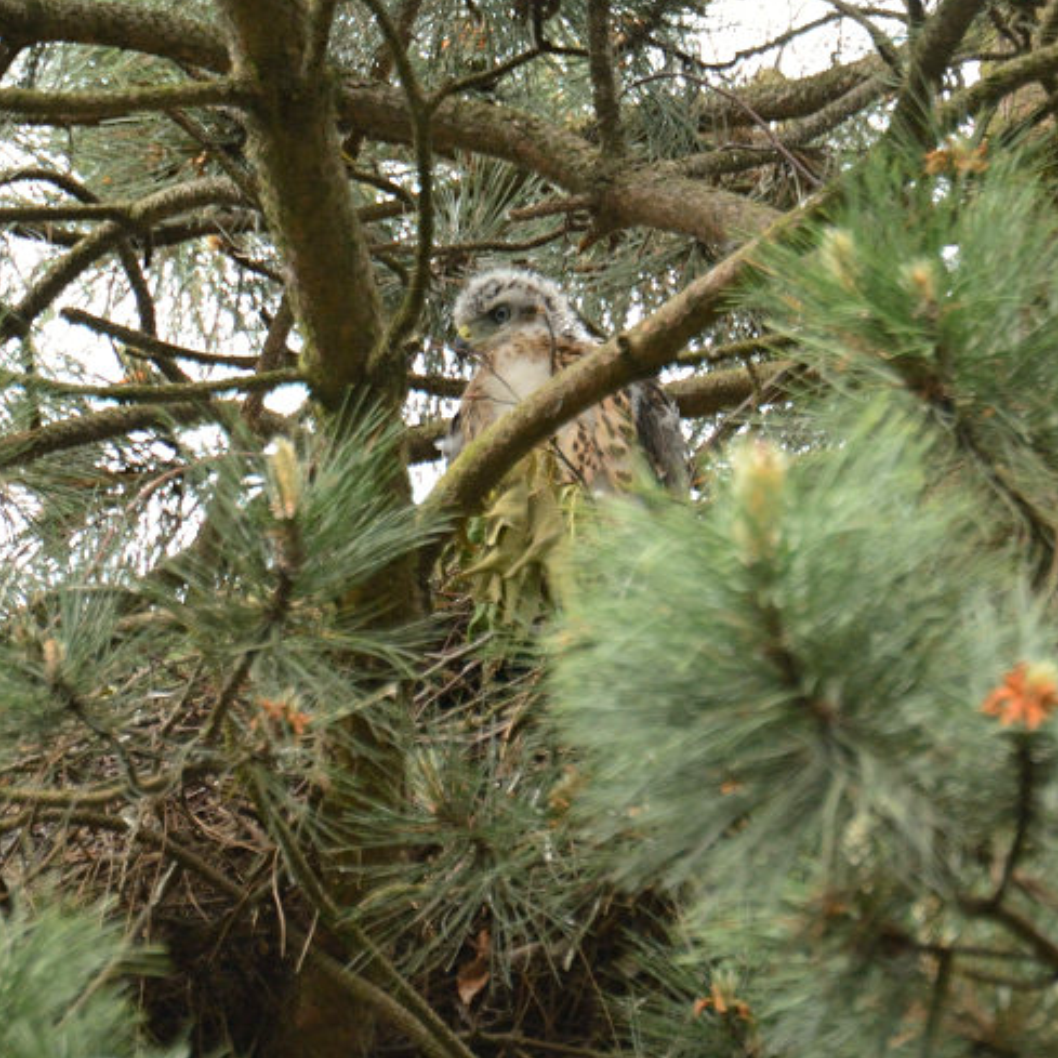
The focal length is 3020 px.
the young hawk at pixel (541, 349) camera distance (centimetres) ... 174.3
